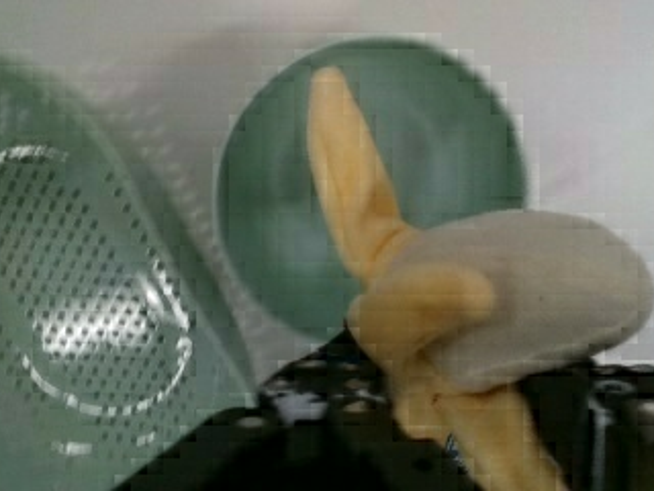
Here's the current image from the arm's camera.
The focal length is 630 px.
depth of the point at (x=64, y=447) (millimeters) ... 286
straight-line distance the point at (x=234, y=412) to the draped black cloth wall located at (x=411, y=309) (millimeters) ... no draped black cloth wall in view
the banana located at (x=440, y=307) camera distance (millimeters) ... 138
